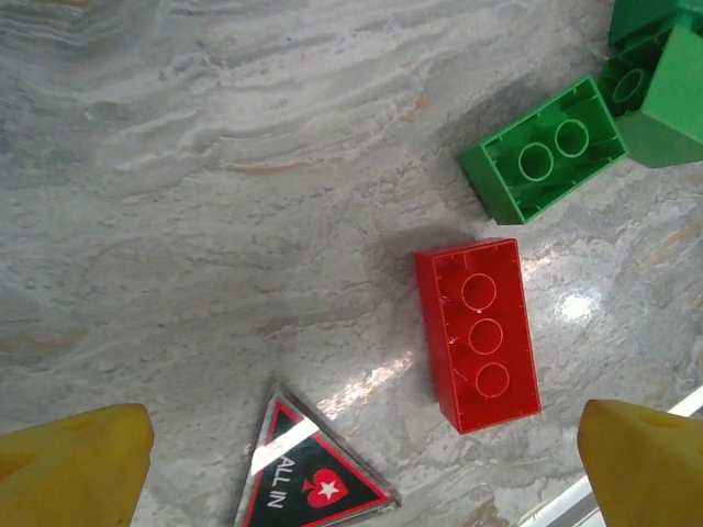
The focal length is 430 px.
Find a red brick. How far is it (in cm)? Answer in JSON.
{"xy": [480, 335], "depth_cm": 15.5}
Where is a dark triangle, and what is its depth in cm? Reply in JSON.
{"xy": [313, 473], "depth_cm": 15.8}
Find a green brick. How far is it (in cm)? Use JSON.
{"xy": [546, 165], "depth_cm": 14.9}
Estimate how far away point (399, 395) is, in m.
0.169
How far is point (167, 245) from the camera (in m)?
0.151
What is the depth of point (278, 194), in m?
0.156
